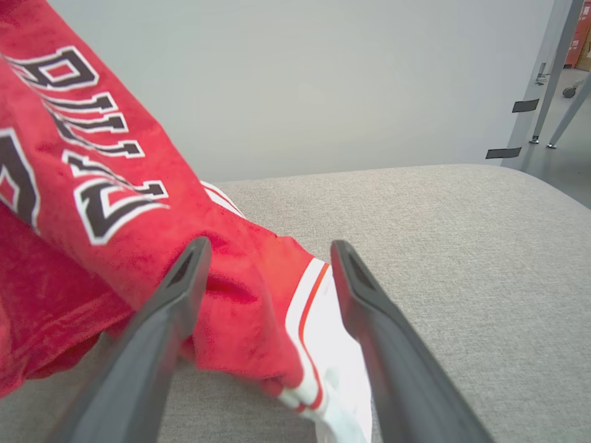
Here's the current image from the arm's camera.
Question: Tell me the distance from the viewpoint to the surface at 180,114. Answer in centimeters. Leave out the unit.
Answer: 58.2

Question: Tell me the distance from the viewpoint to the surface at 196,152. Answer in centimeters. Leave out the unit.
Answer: 62.9

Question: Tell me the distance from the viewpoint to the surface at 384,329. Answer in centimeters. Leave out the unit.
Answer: 7.5

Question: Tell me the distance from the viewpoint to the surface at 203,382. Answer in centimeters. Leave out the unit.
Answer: 18.4

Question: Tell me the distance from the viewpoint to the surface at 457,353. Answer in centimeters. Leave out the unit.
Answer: 20.3

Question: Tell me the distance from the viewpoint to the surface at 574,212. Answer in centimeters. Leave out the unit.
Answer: 34.8

